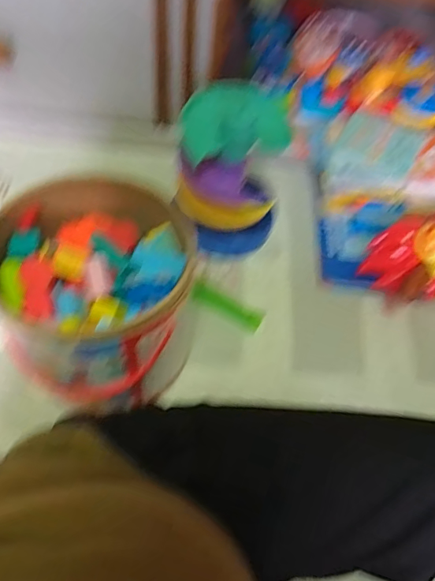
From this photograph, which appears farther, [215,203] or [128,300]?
[215,203]

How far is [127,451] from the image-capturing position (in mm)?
404

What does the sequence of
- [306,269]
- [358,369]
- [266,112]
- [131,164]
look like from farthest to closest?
[131,164], [306,269], [358,369], [266,112]

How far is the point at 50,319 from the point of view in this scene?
501mm

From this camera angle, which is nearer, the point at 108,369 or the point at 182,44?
the point at 108,369

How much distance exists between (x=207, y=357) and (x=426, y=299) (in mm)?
341

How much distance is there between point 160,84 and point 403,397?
0.593 meters

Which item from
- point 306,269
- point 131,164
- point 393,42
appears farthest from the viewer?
point 393,42

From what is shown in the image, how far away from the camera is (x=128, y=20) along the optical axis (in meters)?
0.654

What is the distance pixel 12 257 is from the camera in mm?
534

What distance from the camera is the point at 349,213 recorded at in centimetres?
78.7

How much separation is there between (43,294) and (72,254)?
0.230 feet

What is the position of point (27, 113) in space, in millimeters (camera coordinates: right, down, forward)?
(-318, -296, 778)

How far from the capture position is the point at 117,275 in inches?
21.65

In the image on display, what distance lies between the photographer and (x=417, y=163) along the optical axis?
2.535ft

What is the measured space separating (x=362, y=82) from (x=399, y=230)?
313 mm

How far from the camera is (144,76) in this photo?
0.722 metres

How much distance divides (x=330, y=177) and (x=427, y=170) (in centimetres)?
16.2

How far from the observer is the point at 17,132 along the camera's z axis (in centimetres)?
79.6

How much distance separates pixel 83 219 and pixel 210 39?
331mm

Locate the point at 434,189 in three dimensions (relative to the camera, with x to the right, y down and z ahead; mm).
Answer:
(353, -164, 757)

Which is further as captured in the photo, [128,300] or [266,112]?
[266,112]

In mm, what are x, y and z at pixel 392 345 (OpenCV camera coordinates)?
(258, 81, 688)
